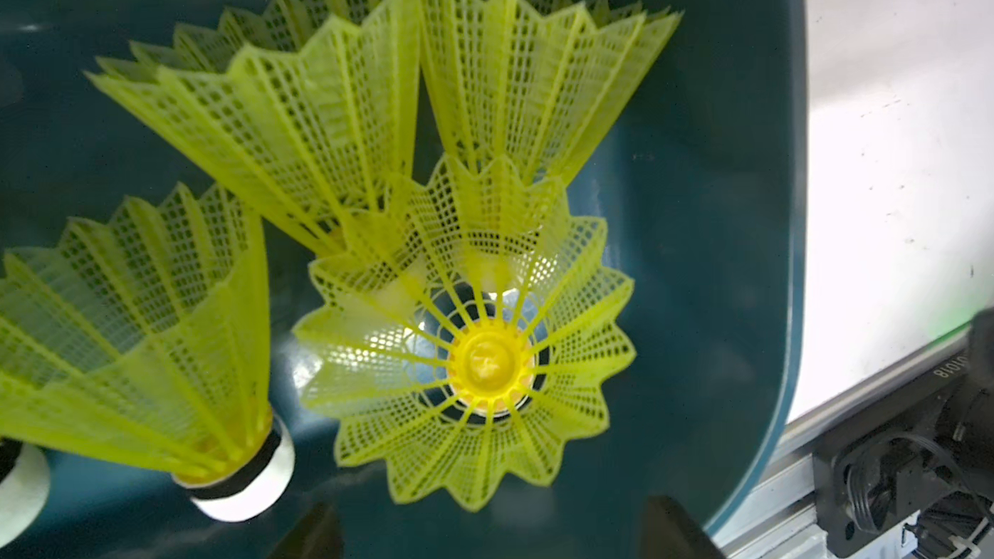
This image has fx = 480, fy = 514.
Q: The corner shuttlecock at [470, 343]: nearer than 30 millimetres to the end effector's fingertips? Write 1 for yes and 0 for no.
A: 0
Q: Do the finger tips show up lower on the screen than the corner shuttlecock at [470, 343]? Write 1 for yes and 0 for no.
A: 1
